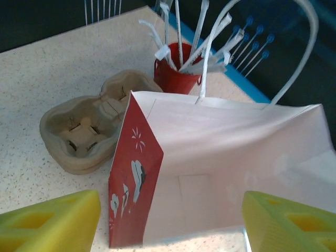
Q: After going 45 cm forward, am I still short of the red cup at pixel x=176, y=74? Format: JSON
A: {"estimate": false}
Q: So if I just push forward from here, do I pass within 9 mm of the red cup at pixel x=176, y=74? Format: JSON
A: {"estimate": false}
